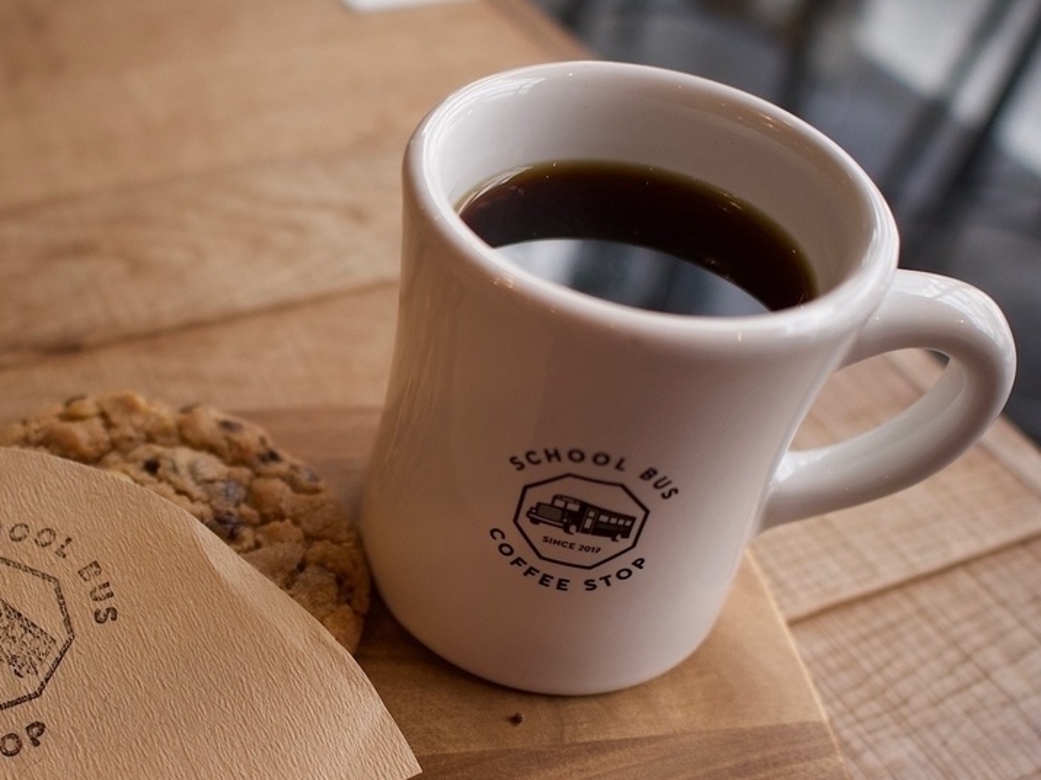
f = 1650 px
1. Tell me how long the mug rim is, end to end.
[A] 0.12 m [B] 0.08 m [C] 0.05 m [D] 0.17 m
[B]
2. Please compare the cookie located at [223, 492] and the mug rim and say which is nearer to the camera.
[A] the cookie [B] the mug rim
[B]
